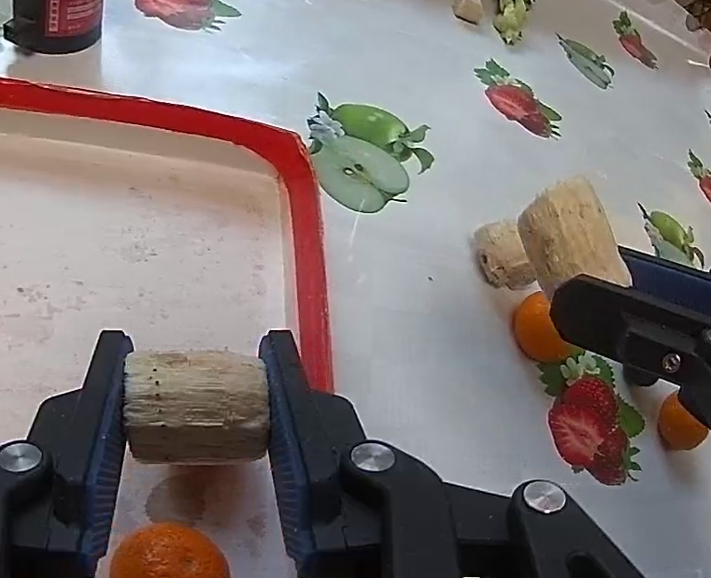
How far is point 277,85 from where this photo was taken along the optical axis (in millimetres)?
333

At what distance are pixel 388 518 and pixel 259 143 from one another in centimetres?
22.0

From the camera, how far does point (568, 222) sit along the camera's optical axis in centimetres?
15.9

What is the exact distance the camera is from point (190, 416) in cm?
10.5

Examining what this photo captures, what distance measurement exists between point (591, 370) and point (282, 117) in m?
0.226

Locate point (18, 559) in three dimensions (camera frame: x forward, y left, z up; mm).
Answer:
(64, 43, -40)

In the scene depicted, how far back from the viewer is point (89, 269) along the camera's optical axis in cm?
21.4

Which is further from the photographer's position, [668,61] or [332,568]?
[668,61]

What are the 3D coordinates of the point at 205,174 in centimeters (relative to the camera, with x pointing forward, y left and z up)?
(26.6, 7.2, 5.5)

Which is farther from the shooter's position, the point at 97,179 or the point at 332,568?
the point at 97,179

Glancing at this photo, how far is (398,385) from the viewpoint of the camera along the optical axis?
0.247 m

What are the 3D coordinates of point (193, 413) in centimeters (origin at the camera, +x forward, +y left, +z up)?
(10.5, 3.0, -2.4)

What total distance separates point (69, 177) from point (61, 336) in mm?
82

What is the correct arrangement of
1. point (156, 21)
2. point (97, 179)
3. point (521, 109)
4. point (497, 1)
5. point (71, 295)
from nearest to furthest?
point (71, 295) → point (97, 179) → point (156, 21) → point (521, 109) → point (497, 1)

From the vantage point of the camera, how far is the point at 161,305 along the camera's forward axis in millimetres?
220

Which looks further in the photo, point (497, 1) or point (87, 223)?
point (497, 1)

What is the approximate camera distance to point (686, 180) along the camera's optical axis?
0.485 meters

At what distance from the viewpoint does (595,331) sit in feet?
0.504

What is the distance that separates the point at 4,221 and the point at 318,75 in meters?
0.222

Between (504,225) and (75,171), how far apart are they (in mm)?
214

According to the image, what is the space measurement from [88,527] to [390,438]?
0.170 metres

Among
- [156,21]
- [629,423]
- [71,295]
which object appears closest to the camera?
[71,295]

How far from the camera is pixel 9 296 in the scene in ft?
0.634
